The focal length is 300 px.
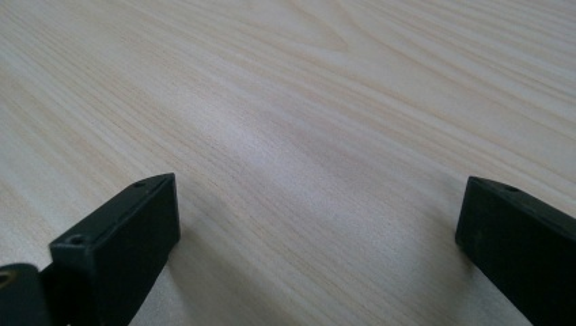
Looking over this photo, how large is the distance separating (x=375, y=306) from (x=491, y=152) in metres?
0.073

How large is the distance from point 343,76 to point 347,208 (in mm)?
61

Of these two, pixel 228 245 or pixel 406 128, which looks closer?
pixel 228 245

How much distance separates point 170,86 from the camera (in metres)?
0.128

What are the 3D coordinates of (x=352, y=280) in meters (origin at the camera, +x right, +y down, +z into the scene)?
(0.020, 0.036, 0.091)

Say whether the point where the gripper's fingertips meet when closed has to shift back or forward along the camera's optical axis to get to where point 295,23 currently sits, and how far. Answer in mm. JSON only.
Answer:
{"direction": "forward", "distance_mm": 34}

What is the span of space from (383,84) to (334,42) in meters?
0.033

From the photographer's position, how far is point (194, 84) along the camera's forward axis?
128 millimetres

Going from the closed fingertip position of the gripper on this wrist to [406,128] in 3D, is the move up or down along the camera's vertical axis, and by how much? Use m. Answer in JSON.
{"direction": "up", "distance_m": 0.020}

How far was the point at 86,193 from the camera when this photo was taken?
0.105 m

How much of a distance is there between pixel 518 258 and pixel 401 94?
0.259 ft

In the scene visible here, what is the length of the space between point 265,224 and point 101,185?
6.2 centimetres

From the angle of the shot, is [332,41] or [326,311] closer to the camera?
[326,311]

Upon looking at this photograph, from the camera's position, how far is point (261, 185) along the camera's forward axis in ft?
0.349

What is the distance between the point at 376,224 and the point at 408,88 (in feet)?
0.207

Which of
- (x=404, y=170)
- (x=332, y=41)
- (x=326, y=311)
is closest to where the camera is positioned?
(x=326, y=311)

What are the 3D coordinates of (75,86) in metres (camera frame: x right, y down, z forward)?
(-0.093, -0.034, 0.129)

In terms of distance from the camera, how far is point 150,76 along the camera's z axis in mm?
131

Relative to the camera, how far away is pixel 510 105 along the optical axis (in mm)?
122

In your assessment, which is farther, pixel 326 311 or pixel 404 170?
pixel 404 170

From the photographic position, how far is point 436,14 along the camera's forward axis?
0.149 m

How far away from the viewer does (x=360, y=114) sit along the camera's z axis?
120mm

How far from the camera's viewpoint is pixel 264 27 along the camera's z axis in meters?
0.145

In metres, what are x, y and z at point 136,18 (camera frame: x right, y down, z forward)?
(-0.077, -0.073, 0.149)

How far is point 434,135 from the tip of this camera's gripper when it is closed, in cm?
5.2

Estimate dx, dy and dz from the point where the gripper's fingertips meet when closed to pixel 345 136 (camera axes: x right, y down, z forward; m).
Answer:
(0.014, -0.017, 0.003)

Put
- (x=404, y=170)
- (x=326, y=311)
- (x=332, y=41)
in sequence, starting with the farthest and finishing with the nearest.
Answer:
1. (x=332, y=41)
2. (x=404, y=170)
3. (x=326, y=311)
